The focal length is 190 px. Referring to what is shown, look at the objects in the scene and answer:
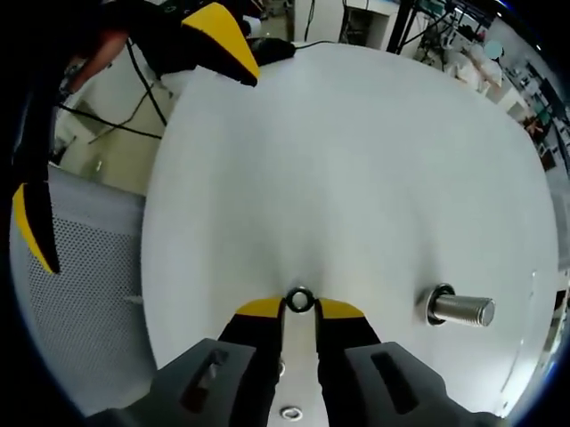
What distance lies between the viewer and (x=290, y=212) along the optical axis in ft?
0.447

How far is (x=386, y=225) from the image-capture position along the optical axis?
13.2cm

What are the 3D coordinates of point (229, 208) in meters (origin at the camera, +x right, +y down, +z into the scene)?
(-0.047, -0.007, 0.138)

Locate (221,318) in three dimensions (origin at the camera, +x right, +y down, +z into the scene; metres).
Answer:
(-0.051, 0.074, 0.117)

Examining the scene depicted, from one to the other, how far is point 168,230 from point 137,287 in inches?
2.73

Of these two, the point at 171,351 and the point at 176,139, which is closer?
the point at 171,351

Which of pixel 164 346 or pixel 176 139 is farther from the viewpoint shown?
pixel 176 139

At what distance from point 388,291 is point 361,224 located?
5.5 centimetres

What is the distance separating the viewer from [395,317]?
113 millimetres

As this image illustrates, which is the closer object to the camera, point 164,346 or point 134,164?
point 164,346

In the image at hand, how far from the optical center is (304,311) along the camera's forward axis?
0.385 feet

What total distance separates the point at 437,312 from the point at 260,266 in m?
0.135

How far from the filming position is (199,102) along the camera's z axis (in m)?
0.173

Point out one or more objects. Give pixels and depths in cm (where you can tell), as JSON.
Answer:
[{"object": "washer", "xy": [301, 299], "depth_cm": 12.0}, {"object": "upright bolt", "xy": [459, 308]}]

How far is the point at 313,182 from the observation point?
0.465ft

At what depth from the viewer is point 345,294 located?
4.73 inches

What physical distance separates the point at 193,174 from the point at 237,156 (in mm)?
42

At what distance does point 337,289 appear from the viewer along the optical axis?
12.1 cm
